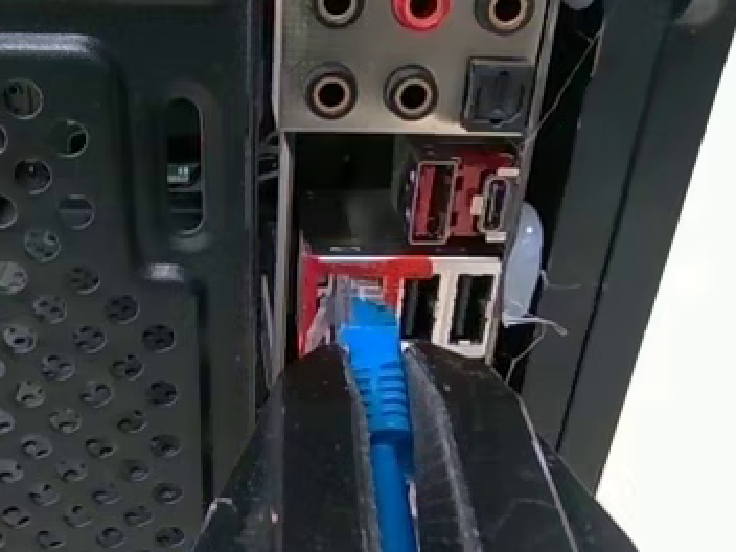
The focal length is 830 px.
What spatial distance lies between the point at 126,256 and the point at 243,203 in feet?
0.066

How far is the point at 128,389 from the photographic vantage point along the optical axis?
0.137m

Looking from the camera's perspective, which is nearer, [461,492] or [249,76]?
[461,492]

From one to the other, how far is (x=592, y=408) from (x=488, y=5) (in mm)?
76

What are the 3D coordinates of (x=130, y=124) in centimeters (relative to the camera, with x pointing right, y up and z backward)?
(-3.4, 2.2, -11.6)

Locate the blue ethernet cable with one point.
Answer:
(392, 504)

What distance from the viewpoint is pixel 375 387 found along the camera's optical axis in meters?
0.092

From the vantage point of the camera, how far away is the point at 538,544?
0.208 feet

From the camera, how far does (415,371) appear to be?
0.087 m

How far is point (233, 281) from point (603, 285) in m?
0.063

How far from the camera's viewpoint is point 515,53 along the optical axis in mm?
125

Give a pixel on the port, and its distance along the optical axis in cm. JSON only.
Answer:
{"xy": [337, 281], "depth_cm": 12.9}

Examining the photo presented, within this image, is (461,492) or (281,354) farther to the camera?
(281,354)

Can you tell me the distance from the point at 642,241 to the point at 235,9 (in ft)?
0.251

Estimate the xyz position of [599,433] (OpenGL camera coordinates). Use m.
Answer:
(0.043, -0.030, -0.159)

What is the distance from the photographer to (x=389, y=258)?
0.424 ft

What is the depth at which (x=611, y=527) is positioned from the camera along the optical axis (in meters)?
0.067

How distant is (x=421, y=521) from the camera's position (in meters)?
0.076

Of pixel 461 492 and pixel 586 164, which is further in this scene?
pixel 586 164
